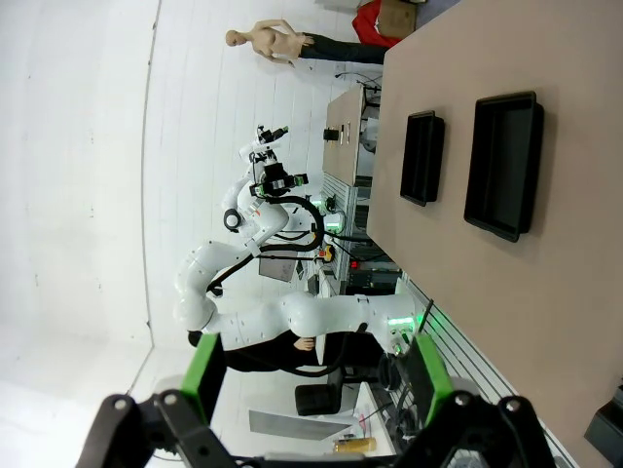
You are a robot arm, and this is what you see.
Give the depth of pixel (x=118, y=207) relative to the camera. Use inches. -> 129.8in
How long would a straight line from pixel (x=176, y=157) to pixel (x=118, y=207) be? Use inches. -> 33.0in
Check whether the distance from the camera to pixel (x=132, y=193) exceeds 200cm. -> yep
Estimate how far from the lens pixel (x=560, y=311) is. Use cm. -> 32.5cm
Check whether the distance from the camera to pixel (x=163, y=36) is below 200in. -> yep
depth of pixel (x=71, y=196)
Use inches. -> 125.7in
